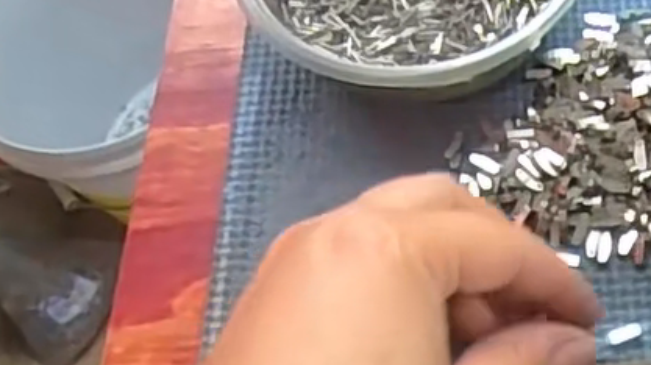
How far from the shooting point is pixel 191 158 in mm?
333

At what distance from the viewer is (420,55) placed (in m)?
0.29

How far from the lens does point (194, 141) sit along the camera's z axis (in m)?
0.34

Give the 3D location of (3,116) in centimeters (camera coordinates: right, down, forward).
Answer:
(-29.3, -6.3, 92.1)

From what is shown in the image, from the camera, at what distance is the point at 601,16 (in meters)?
0.30

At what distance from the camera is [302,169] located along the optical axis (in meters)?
0.31

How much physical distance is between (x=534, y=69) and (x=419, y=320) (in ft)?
0.45

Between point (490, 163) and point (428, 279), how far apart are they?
0.304 ft

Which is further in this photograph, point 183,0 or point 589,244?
point 183,0

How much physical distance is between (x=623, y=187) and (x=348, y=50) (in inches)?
3.82

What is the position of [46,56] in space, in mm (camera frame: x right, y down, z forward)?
(-261, -122, 935)

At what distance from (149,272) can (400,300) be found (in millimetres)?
144

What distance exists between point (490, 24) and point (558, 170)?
51 millimetres

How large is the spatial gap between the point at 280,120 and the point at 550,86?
9.3 centimetres

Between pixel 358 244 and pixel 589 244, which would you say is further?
pixel 589 244

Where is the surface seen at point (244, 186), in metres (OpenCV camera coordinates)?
(-0.026, 0.001, 0.311)

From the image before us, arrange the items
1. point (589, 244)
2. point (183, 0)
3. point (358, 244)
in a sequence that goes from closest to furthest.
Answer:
point (358, 244) → point (589, 244) → point (183, 0)

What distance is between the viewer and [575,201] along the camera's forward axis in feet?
0.90

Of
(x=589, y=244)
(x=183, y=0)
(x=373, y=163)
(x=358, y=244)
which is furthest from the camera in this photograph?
(x=183, y=0)

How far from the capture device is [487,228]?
0.22 metres

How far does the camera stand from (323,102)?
12.57 inches

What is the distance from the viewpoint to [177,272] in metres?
0.32
